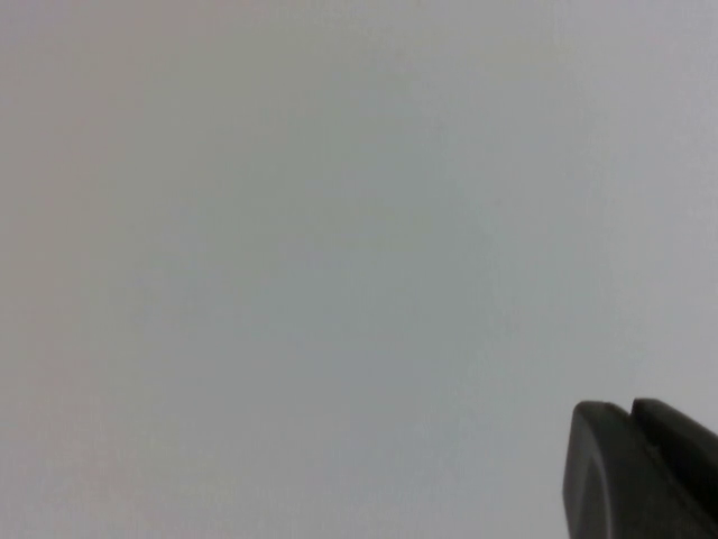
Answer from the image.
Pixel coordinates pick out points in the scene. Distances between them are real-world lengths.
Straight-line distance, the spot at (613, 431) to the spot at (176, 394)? 34.1 cm
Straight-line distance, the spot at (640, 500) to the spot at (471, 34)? 34.0 cm
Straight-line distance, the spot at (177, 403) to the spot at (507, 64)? 27.1 cm
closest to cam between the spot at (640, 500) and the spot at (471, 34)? The spot at (640, 500)
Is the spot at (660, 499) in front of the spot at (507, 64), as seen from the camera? Yes
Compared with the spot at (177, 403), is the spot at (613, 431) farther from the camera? No
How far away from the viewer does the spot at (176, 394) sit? 40.3 cm
